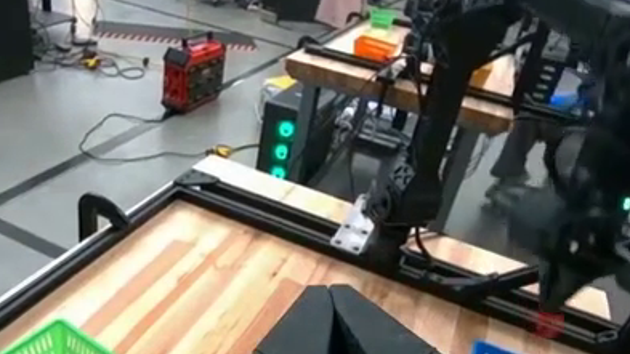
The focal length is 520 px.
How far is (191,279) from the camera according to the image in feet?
2.377

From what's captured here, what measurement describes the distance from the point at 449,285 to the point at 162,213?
1.560ft

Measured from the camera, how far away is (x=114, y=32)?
15.643ft

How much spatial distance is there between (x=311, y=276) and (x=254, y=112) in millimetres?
2995

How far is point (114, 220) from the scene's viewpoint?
767mm

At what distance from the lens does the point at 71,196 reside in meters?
2.386

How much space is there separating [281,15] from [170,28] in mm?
1403

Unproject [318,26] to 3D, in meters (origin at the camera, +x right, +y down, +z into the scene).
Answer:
(0.023, -1.665, 5.939)

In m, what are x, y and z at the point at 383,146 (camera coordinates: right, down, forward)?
(0.389, -0.170, 3.032)

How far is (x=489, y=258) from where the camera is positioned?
0.898 m

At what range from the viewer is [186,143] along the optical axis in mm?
3095

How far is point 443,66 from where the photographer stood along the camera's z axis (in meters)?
0.672

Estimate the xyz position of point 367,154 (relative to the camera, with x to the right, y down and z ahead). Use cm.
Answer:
(30.1, -12.6, 306.7)

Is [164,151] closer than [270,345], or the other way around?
[270,345]

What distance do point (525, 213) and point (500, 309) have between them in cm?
34.0

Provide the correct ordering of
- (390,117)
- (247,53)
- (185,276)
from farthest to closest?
(247,53)
(390,117)
(185,276)

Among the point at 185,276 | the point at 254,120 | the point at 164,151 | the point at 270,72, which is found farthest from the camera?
the point at 270,72

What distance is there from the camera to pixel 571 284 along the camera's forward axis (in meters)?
0.499

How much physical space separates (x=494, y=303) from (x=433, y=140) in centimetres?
27.3

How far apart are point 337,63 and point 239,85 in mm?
2325

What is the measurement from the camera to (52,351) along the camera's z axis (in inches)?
21.05

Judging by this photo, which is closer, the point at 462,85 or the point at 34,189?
the point at 462,85

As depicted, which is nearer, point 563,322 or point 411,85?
point 563,322
